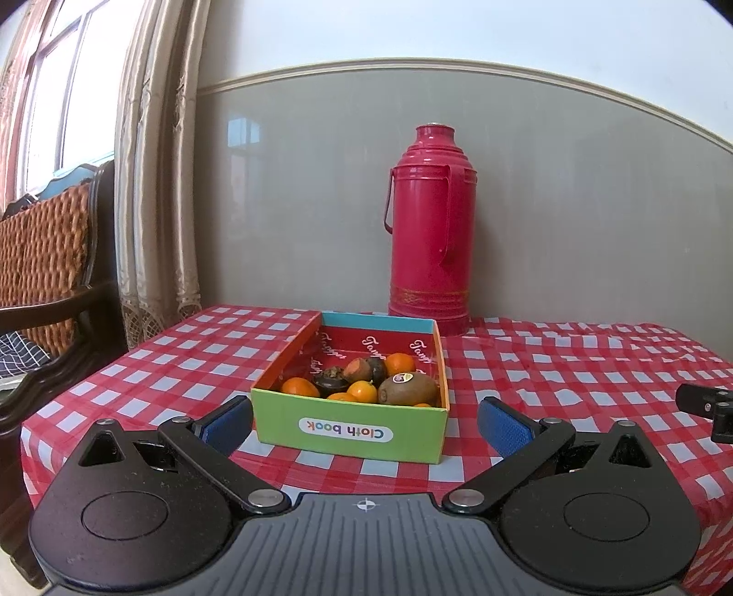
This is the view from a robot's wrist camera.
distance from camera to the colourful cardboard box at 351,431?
About 0.271 m.

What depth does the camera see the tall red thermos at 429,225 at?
Looks like 0.521 m.

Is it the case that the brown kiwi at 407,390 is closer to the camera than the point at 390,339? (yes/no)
yes

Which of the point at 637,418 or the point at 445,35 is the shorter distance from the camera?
I'd say the point at 637,418.

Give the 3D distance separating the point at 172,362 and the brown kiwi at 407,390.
Around 0.340 m.

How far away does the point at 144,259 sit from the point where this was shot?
The point at 144,259 sits about 0.624 m away.

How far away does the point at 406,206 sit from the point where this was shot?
Roughly 0.538 m.

